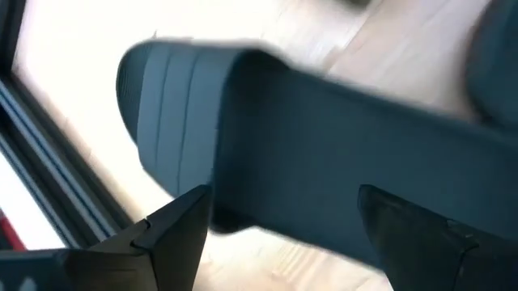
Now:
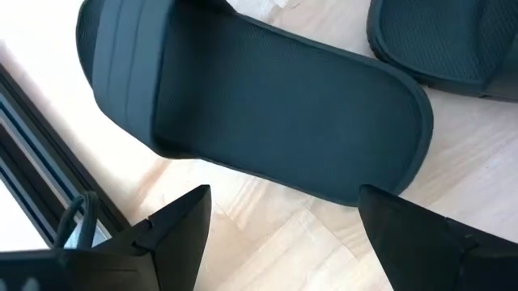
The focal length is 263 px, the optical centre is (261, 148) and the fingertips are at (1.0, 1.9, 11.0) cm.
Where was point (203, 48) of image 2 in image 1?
[256, 107]
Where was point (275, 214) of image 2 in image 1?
[342, 281]
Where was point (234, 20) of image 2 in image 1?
[290, 78]
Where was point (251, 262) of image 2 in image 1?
out of view
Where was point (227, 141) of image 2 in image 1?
[283, 208]
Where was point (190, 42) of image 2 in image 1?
[241, 102]
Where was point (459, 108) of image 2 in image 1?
out of view
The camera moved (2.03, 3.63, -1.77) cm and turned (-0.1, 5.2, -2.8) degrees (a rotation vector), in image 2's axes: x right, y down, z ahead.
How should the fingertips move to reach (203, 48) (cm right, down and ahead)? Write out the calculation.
Match in image 1: (256, 107)
Lens distortion: small
Without the rotation = (256, 107) rotated by (0.1, -5.2, 2.8) degrees = (234, 106)
Shift in y = 106 - 48 = 58 px
Pixels from centre = 106 - 148 = -42 px
Depth = (focal length · move down - pixels from centre · move ahead) / shift = (263 · 3.63 - (-42) · (-1.77)) / 58 = (954.69 - 74.34) / 58 = 880.35 / 58 = 15.2 cm
Right of the camera = (x - centre x) · depth / focal length = (203 - 261) · 15.2 / 263 = -3.4 cm
Down from the camera = (y - centre y) · depth / focal length = (48 - 148) · 15.2 / 263 = -5.8 cm
Offset = (right, down, depth) - fingertips = (-3.4, -5.8, 15.2) - (1.0, 1.9, 11.0) = (-4.4, -7.7, 4.2) cm
Is that point where the fingertips would close? no
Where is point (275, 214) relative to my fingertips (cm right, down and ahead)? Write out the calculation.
Match in image 1: (342, 281)
Lens distortion: small
Without the rotation = (342, 281) rotated by (0.1, -5.2, 2.8) degrees = (310, 281)
Shift in y = 281 - 214 = 67 px
Pixels from centre = 281 - 148 = 133 px
Depth = (focal length · move down - pixels from centre · move ahead) / shift = (263 · 3.63 - 133 · (-1.77)) / 67 = (954.69 - (-235.41)) / 67 = 1190.1 / 67 = 17.8 cm
Right of the camera = (x - centre x) · depth / focal length = (275 - 261) · 17.8 / 263 = 0.9 cm
Down from the camera = (y - centre y) · depth / focal length = (214 - 148) · 17.8 / 263 = 4.5 cm
Offset = (right, down, depth) - fingertips = (0.9, 4.5, 17.8) - (1.0, 1.9, 11.0) = (-0.1, 2.6, 6.8) cm
Is that point where the fingertips would close? no
